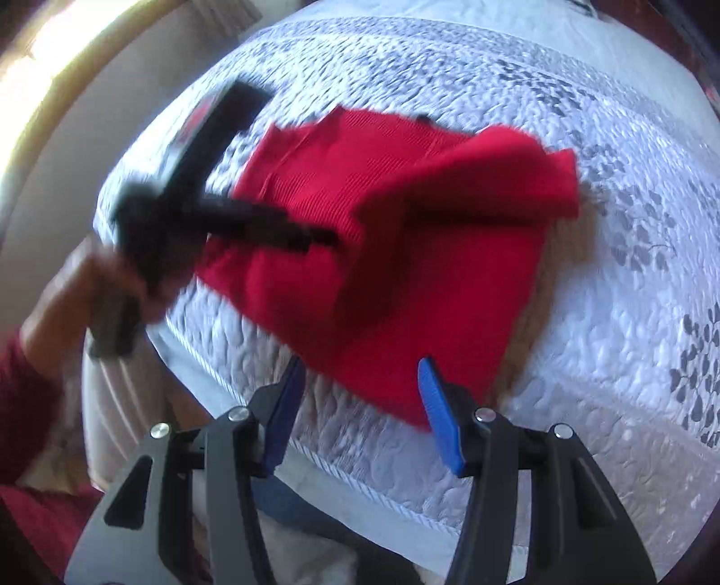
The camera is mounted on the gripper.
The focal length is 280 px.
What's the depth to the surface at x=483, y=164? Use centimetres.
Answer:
15.5 centimetres.
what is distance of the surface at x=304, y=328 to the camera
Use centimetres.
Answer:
21.0 centimetres or so.
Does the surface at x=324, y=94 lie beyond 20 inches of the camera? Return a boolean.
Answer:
false
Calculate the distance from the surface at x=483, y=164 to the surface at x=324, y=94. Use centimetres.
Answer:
Roughly 32.3 centimetres.
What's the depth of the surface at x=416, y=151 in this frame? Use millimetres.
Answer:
Roughly 254 millimetres from the viewpoint.
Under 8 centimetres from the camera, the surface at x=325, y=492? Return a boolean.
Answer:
false
